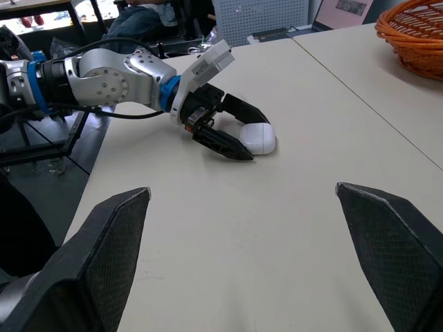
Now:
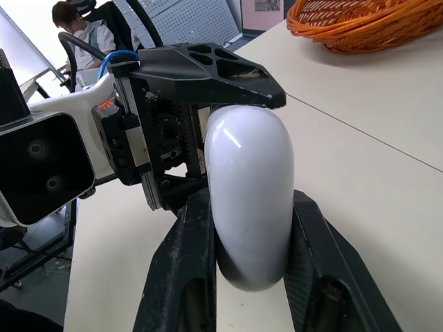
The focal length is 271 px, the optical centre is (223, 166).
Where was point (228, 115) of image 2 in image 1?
moved
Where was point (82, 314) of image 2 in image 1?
[100, 194]
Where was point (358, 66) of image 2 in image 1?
[427, 89]
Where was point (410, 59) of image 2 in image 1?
out of view
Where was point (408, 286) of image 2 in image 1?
hidden
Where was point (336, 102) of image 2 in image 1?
[395, 111]
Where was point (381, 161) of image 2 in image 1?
[421, 172]
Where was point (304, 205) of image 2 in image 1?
on the gripper
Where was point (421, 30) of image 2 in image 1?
out of view
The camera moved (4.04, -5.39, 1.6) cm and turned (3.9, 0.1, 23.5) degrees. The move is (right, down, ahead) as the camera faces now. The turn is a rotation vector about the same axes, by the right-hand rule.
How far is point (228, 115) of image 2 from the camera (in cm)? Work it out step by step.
Match in image 1: it moved, so can't triangulate
Depth by eye ≈ 6.8 cm
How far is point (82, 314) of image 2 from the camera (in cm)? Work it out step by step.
Match in image 1: (100, 194)
Lens distortion: small
Corrected for the turn = (100, 194) rotated by (-3.9, -0.1, -23.5) degrees = (123, 260)
Disparity in y = 260 − 314 = -54 px
Pixels from centre = 260 − 166 = 94 px
Depth = (focal length × move down − pixels from centre × move ahead) ÷ disparity = (271 × (-5.39) − 94 × 1.6) ÷ (-54) = (-1460.69 − 150.4) ÷ (-54) = -1611.09 ÷ (-54) = 29.8 cm
